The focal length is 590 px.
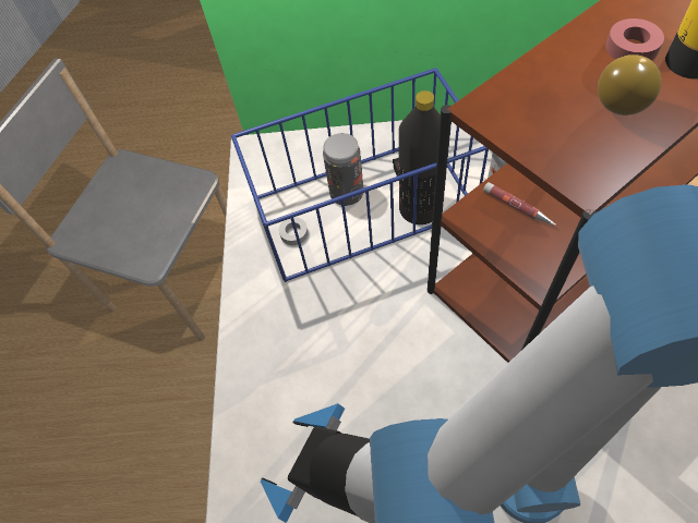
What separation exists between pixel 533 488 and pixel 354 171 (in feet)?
2.143

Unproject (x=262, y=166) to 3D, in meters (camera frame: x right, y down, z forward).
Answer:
(-0.196, -0.215, 1.338)

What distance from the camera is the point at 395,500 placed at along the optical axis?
42.5cm

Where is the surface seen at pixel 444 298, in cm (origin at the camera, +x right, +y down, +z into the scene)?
(18.0, 6.9, 111.7)

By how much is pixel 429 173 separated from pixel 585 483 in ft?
1.904

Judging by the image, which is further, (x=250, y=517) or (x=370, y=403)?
(x=370, y=403)

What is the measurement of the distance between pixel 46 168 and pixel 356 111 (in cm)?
93.9

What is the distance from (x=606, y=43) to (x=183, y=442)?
5.660ft

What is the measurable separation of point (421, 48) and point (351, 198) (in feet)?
1.410

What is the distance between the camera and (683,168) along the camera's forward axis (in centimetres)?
94.1

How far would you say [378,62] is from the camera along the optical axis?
141.7 centimetres

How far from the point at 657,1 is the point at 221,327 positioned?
2.896 ft

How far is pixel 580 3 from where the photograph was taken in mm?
1306

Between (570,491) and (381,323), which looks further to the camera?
(381,323)

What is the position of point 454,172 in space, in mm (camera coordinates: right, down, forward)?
(226, -191, 1274)

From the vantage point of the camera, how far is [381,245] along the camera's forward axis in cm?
119.6

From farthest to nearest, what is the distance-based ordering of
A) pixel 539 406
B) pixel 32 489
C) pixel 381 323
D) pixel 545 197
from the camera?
pixel 32 489 > pixel 381 323 > pixel 545 197 > pixel 539 406

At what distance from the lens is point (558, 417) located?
1.239ft

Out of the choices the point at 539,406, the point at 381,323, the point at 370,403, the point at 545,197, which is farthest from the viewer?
the point at 381,323

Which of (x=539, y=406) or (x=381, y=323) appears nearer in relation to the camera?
(x=539, y=406)

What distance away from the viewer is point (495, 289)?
1.118 metres

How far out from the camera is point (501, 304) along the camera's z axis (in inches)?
43.34

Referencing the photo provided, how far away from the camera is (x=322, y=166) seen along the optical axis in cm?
132.4
